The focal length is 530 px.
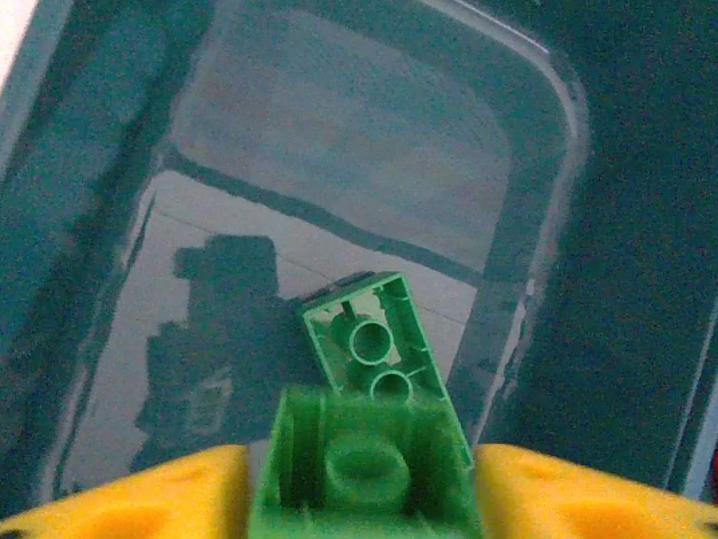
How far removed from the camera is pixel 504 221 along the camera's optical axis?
187 millimetres

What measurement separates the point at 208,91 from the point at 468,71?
0.288 feet

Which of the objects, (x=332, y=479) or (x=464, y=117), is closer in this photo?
(x=332, y=479)

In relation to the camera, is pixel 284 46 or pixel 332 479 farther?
pixel 284 46

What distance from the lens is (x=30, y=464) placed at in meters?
0.148

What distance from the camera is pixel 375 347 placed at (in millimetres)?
163

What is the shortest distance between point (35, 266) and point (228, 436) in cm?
7.7

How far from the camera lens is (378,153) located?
6.90 inches

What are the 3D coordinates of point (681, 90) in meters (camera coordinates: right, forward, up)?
(0.099, 0.160, 0.055)

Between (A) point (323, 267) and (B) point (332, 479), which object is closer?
(B) point (332, 479)

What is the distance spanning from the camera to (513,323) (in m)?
0.188

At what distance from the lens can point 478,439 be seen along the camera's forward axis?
183 millimetres

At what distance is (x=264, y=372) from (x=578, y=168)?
5.20 inches

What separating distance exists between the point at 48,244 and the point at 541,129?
16.0 cm

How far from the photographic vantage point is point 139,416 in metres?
0.157

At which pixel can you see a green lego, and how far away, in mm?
(366, 488), 89 mm

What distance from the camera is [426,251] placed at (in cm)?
18.0

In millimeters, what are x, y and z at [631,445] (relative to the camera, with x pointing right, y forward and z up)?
(72, 137, -46)
